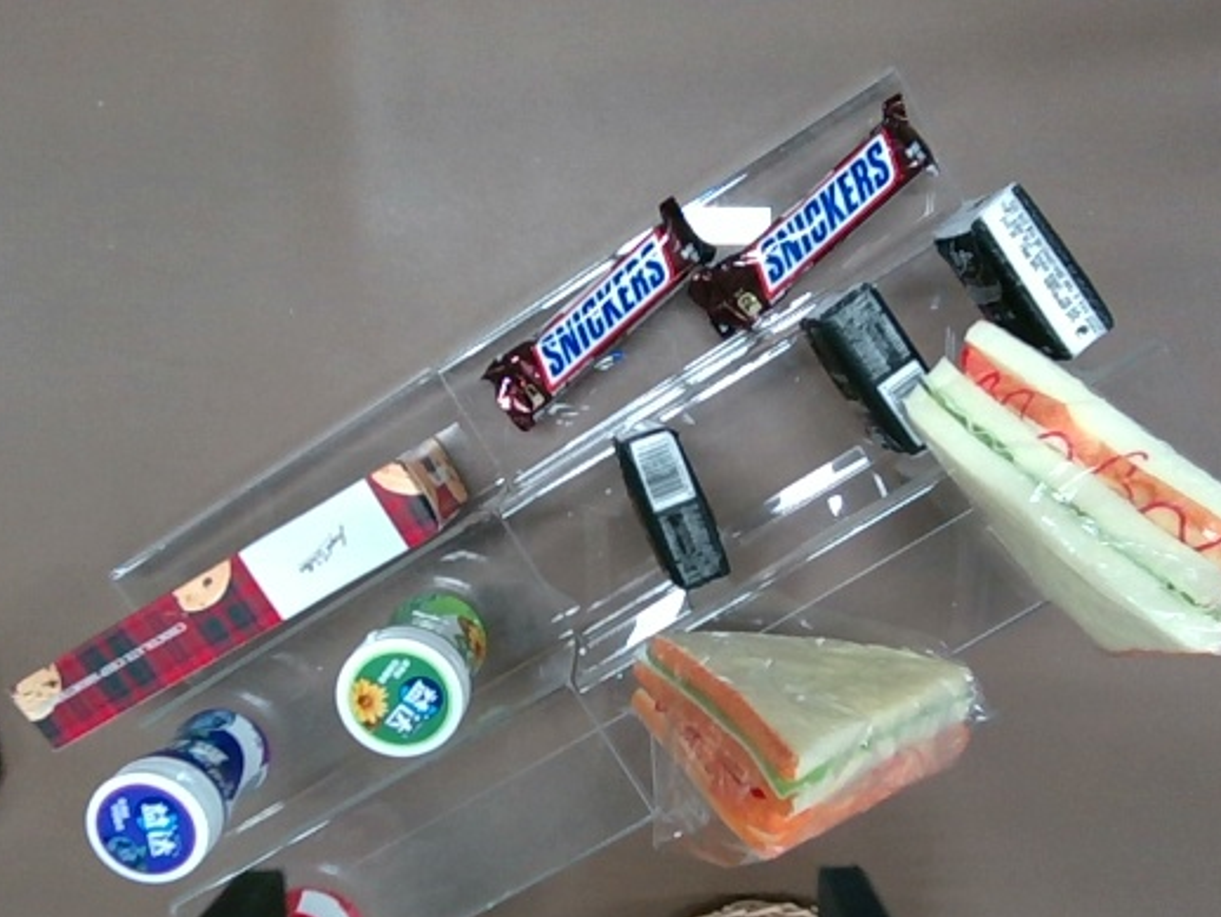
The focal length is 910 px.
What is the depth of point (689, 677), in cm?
36.2
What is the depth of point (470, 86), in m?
0.49
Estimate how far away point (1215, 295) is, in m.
0.51
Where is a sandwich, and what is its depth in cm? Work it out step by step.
Pixel: (1151, 552)
Endpoints: (1034, 578), (1142, 426)
Size in pixels = sqrt((1142 - 1034)**2 + (578 - 426)**2) = 186 px
Physical size ~ 6.6 cm
Distance from the camera = focal length * physical size / size in pixels = 910 * 6.6 / 186 = 32.3 cm
